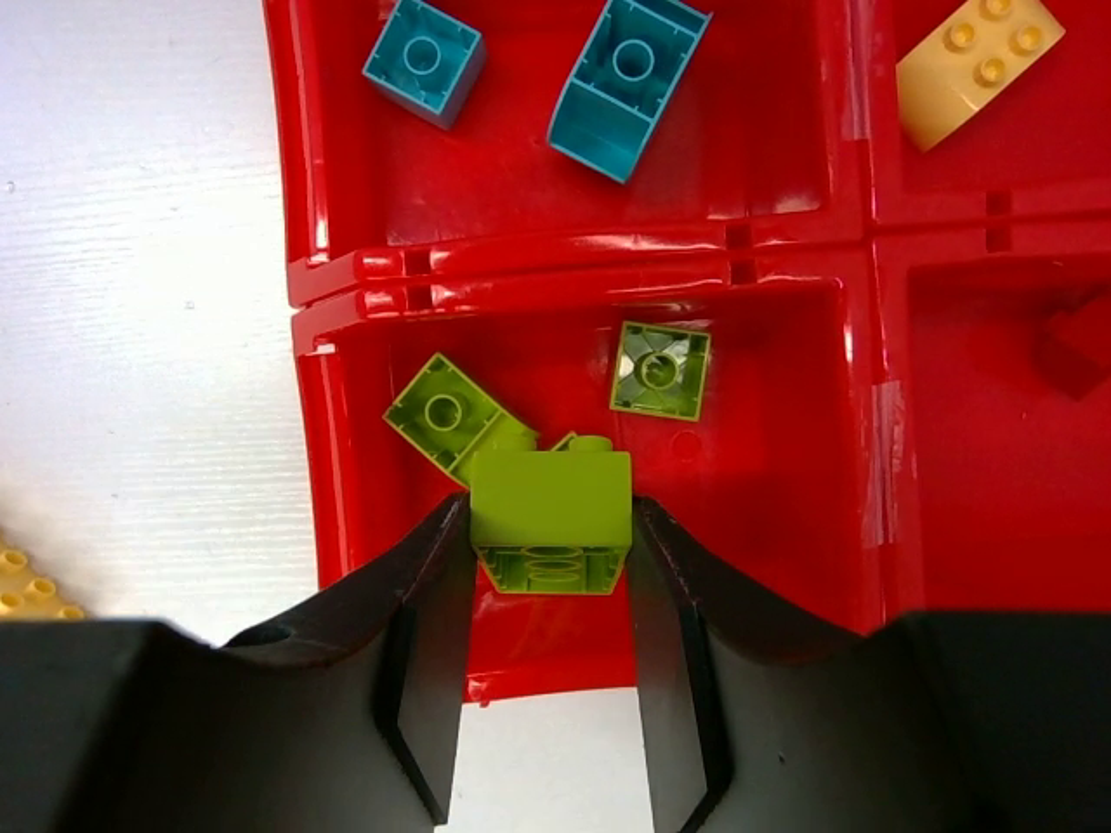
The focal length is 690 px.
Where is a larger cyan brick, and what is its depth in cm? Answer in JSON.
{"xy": [629, 84], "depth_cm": 21.6}
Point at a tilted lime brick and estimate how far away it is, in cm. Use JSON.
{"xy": [445, 413], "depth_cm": 24.4}
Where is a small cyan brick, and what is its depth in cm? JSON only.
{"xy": [422, 58], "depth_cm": 23.9}
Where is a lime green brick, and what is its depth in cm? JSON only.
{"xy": [552, 495], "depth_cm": 13.4}
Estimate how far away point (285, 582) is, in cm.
27.3
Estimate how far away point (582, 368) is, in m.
0.259
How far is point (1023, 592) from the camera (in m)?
0.262
